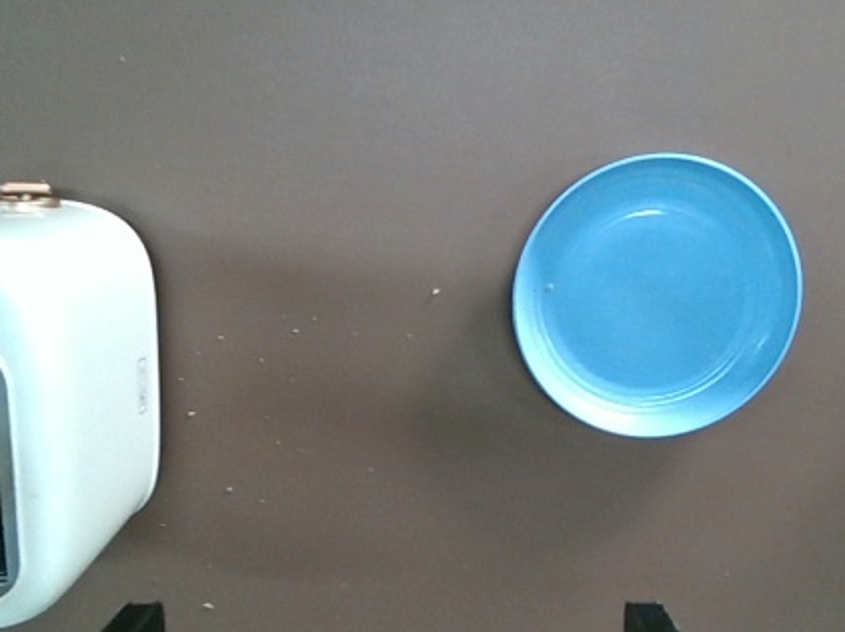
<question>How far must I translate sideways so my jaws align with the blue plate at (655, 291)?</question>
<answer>Right 15.6cm.</answer>
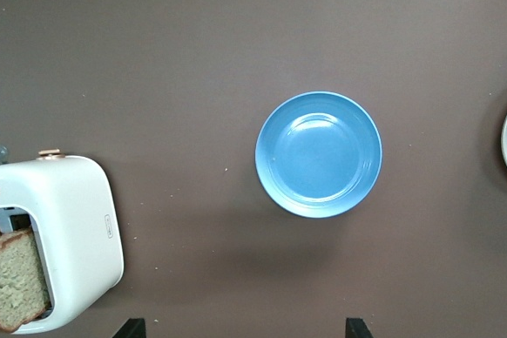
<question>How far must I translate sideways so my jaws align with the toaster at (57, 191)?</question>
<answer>Left 26.1cm.</answer>
